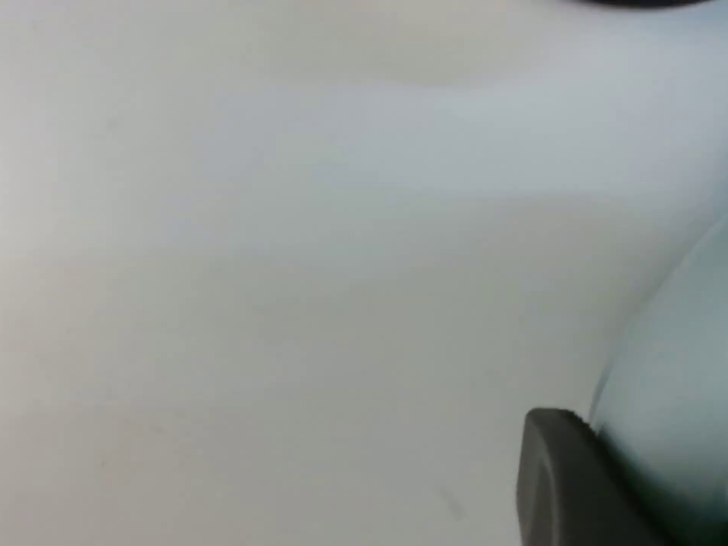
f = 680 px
Could you estimate how far pixel <464, 337> is from the camera? Reply in plain English.
19 cm.
How far is pixel <541, 311> from where the picture was taken? Reply in plain English.
Depth: 19 cm.
Camera distance of pixel <1, 356>? Reply in plain English.
Looks like 17 cm.
Where along the depth axis is pixel <377, 317>, counting from the camera? Reply in plain English.
Roughly 19 cm from the viewpoint.
Please estimate how far pixel <210, 133> lies from pixel <464, 337>. Reply in plain English.
Roughly 9 cm in a straight line.
Guess how far pixel <210, 133> is from the lens. Reply in plain English.
I'd say 17 cm.
From the camera, how far is pixel <353, 291>? Reply in plain English.
That's 18 cm.
